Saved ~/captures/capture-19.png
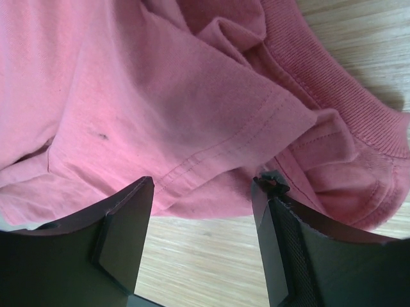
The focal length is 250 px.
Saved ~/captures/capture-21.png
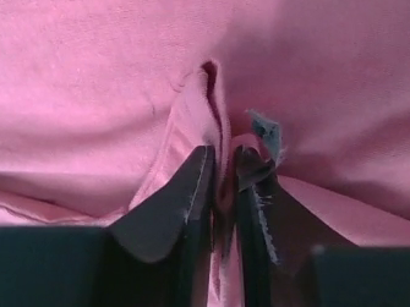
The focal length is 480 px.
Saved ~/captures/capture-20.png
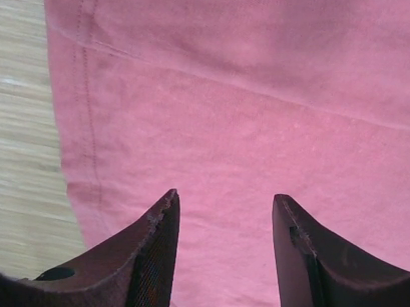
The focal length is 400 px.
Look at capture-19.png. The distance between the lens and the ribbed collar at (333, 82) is eleven centimetres.
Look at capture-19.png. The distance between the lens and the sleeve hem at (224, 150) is thirteen centimetres.
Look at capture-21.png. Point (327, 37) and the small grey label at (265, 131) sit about four centimetres from each other.
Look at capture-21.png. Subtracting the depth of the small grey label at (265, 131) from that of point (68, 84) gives three centimetres.
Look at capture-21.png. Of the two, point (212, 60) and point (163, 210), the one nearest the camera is point (163, 210).
